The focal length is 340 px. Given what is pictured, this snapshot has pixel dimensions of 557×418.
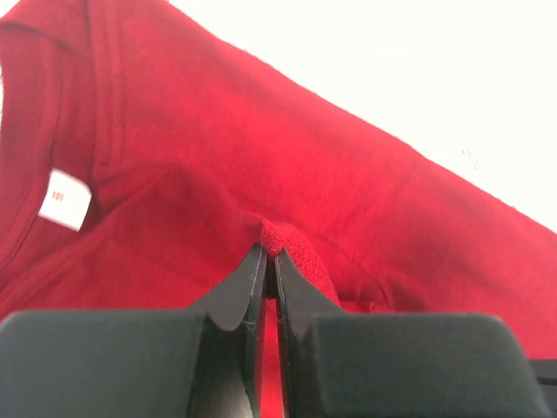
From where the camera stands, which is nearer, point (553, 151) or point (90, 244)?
point (90, 244)

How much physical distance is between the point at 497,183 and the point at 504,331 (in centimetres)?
31.0

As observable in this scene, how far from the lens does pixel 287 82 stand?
0.726 feet

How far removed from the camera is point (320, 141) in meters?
0.232

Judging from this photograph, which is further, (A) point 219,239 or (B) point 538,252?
(B) point 538,252

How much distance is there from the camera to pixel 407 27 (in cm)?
24.3

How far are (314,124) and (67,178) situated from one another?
0.154 metres

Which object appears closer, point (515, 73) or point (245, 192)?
point (245, 192)

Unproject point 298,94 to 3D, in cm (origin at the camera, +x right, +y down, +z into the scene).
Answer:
(1.8, -7.8, 22.5)

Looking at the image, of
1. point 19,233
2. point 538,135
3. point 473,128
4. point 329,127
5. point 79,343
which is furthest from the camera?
point 538,135

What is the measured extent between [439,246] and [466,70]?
0.455 ft

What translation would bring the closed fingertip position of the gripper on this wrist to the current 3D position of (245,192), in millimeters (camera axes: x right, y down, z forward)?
(-15, -31, 69)

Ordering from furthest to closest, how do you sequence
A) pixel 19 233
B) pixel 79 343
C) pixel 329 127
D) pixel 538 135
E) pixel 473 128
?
pixel 538 135, pixel 473 128, pixel 329 127, pixel 19 233, pixel 79 343

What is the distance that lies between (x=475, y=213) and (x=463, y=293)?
2.59 inches

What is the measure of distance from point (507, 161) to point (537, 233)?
0.073m

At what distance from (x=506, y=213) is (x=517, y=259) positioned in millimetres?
42

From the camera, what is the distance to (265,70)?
21.6cm

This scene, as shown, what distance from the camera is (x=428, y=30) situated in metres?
0.249

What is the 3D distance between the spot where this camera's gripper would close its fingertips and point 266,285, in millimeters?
45

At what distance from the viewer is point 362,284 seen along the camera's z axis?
0.821 feet

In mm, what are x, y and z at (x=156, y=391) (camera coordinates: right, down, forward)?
(-10, 15, 29)

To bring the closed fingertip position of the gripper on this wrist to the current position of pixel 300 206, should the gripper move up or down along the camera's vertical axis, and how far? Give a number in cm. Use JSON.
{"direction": "up", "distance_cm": 2.2}

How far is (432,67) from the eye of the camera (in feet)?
0.833

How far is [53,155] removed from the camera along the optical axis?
186 millimetres

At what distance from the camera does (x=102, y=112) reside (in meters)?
0.190

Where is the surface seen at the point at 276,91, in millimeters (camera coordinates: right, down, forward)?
(3, -78, 220)

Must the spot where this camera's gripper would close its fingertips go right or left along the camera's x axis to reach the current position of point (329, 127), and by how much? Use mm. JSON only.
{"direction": "right", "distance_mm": 41}
